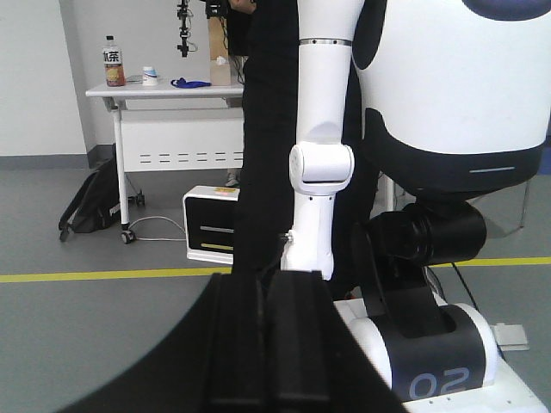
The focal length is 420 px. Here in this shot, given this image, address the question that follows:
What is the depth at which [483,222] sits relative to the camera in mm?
698

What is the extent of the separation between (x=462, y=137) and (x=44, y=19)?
10.602 ft

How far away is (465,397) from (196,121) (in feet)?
5.801

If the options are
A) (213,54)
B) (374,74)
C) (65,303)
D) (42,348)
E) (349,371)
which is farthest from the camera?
(213,54)

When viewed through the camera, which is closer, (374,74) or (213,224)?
(374,74)

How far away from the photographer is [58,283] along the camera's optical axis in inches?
74.17

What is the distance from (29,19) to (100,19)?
1.543 ft

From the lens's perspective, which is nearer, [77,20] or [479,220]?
[479,220]

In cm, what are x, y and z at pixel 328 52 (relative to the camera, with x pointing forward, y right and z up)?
(64.1, 9.6, 20.3)

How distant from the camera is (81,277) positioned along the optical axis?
75.74 inches

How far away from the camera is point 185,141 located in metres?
2.157

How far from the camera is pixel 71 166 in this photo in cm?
341.5

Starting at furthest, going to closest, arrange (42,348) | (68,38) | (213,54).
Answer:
(68,38) → (213,54) → (42,348)

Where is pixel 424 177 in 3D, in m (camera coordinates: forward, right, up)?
(0.617, 0.232, 0.015)

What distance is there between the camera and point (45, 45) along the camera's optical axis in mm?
3068

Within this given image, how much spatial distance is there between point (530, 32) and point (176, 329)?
0.615 meters

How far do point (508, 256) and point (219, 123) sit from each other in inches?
59.68

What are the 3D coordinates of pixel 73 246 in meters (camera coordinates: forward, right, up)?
(2.198, -0.983, -0.303)

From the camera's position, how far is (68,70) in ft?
10.302

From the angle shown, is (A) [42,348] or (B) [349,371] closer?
(B) [349,371]

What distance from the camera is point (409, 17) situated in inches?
22.38

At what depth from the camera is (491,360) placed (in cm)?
61.7

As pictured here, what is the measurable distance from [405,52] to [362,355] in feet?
1.878
